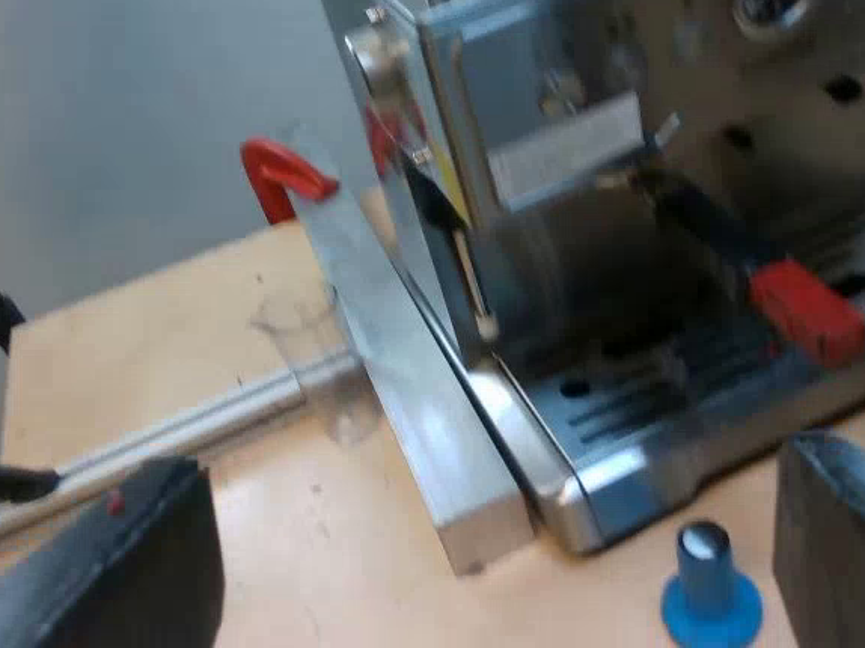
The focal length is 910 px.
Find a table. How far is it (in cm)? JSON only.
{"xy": [161, 362], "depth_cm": 74.5}
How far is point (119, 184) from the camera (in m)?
1.07
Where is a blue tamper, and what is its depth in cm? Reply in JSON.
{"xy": [709, 588], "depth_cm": 43.8}
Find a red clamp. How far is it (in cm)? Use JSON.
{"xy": [282, 174], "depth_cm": 81.4}
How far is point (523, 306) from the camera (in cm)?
57.1
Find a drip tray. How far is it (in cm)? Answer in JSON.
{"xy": [659, 407], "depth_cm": 51.9}
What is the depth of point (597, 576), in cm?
50.8
